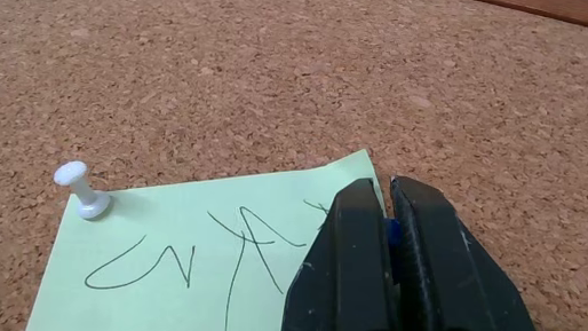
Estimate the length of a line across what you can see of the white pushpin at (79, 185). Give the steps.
Real size: about 1.4 cm
Edges: (62, 164), (101, 214)
Size in pixels = sqrt((101 - 62)^2 + (214 - 164)^2) = 63 px
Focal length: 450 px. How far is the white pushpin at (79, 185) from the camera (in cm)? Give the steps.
Distance = focal length * real size / size in pixels = 450 * 1.4 / 63 = 10.0 cm
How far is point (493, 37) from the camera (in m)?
0.153
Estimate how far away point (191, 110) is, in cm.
13.0
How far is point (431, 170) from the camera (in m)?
0.115
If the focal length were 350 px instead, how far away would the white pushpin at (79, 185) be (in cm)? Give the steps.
Distance = focal length * real size / size in pixels = 350 * 1.4 / 63 = 7.8 cm
